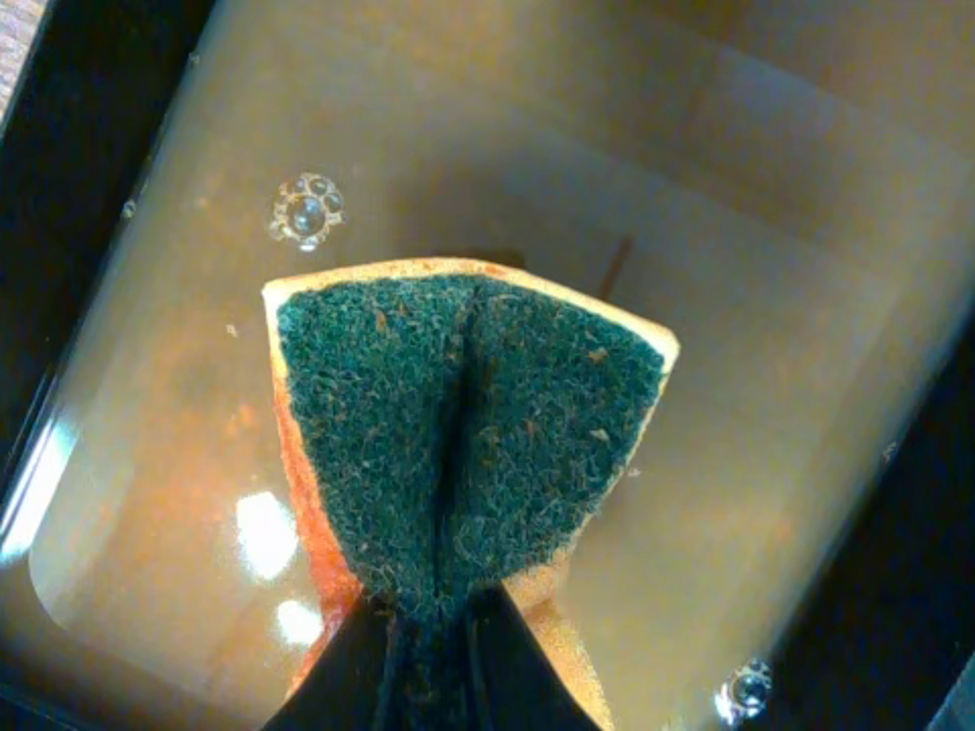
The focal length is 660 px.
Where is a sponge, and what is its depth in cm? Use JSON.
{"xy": [470, 382], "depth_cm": 8.9}
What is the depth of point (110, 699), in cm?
15.8
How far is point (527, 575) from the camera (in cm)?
8.7
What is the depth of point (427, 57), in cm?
14.0
